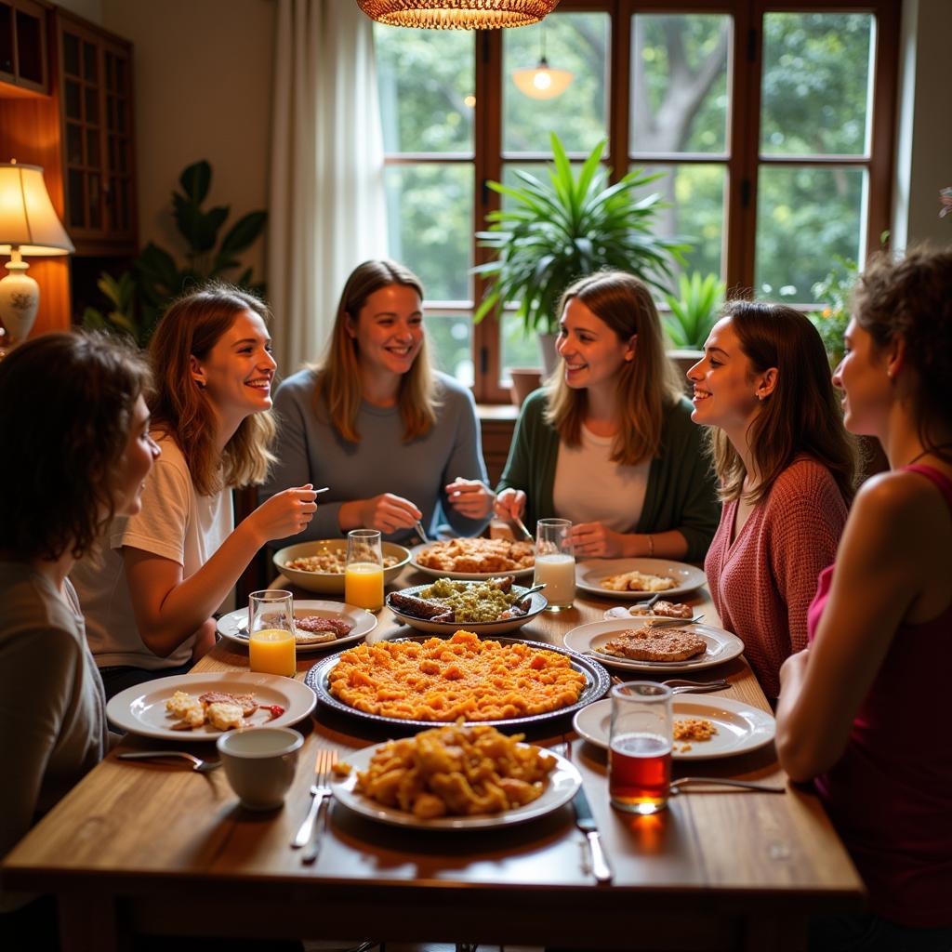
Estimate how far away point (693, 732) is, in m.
1.500
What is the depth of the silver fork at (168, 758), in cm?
141.3
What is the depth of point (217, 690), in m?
1.602
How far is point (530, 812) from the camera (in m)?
1.231
